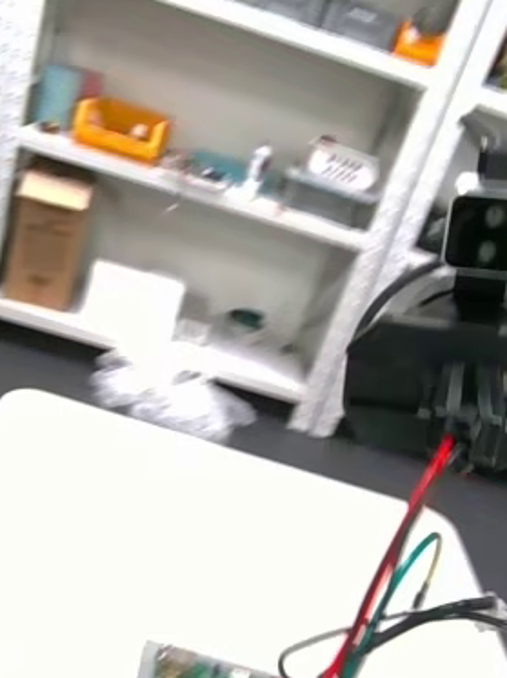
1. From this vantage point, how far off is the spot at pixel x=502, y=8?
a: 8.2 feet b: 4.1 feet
a
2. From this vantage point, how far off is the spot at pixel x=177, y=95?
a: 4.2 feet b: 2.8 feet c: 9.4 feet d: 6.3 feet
c
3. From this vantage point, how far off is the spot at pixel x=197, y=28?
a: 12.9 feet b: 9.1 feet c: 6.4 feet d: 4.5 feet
b
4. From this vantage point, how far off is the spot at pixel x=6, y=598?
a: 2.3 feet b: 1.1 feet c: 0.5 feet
a
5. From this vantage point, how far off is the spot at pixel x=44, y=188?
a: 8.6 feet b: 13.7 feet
a
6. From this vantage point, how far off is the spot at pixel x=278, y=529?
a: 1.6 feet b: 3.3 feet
b
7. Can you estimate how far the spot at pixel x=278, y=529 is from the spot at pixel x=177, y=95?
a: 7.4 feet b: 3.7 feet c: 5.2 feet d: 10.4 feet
a
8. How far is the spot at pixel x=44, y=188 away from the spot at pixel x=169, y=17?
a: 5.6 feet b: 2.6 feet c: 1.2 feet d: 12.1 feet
b
